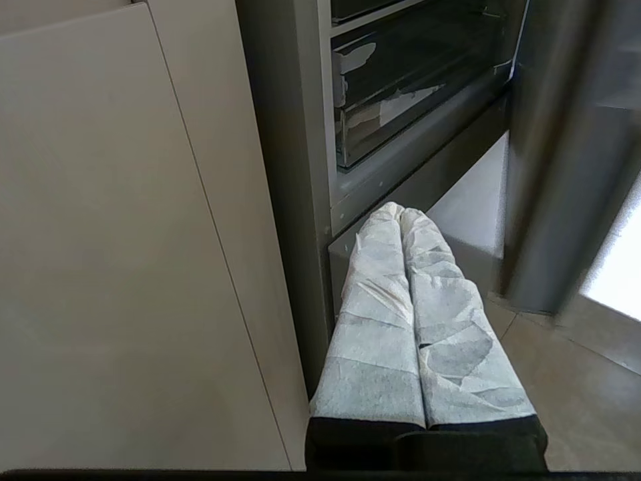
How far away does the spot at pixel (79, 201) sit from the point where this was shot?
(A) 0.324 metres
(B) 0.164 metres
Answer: (A) 0.324 metres
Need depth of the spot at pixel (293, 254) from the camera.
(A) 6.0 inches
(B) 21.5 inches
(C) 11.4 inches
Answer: (B) 21.5 inches
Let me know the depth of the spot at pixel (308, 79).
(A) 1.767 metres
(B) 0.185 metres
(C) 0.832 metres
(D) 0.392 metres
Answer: (D) 0.392 metres
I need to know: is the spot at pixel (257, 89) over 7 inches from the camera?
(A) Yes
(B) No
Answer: (A) Yes
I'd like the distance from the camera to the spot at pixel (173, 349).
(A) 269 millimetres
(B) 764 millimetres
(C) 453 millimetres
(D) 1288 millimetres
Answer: (C) 453 millimetres
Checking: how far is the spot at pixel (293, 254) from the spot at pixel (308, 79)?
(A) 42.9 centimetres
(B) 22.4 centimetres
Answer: (B) 22.4 centimetres
